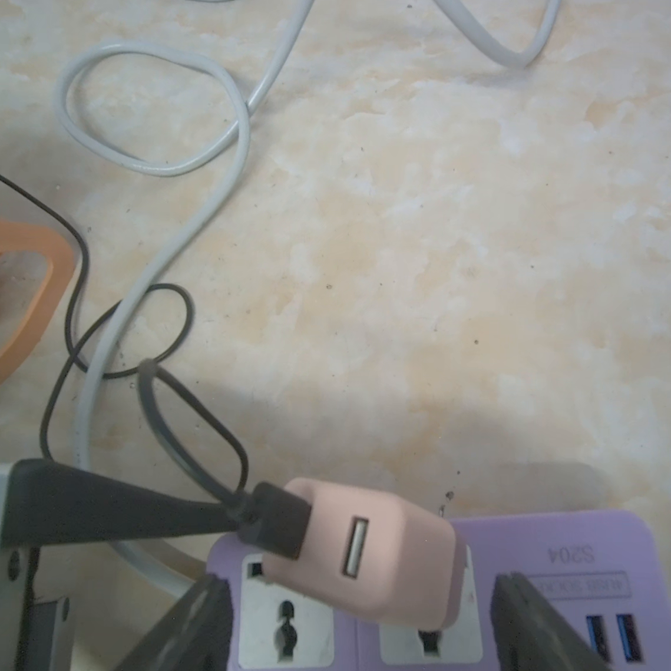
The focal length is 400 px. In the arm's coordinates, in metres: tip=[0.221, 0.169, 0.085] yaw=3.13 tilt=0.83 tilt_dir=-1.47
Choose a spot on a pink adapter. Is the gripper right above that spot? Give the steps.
Pink adapter: at (384, 558)
Going straight down, the gripper lands at: (364, 573)
Error right in the image ≈ 0.006 m
Error up in the image ≈ 0.004 m
Image right, in the arm's axes = (cos(yaw), sin(yaw)) = (cos(3.13), sin(3.13)) = (-1.000, 0.012)
Image up, in the arm's axes = (-sin(yaw), cos(yaw)) = (-0.012, -1.000)
Move = error right × image right + error up × image up = 0.006 × (-1.000, 0.012) + 0.004 × (-0.012, -1.000) = (-0.006, -0.004) m
Goal = tip + move = (0.221, 0.169) + (-0.006, -0.004) = (0.215, 0.165) m
Length of the move = √((-0.006)² + (-0.004)²) = 0.007 m
Lined up (within 0.02 m)? 0.007 < 0.02, so yes
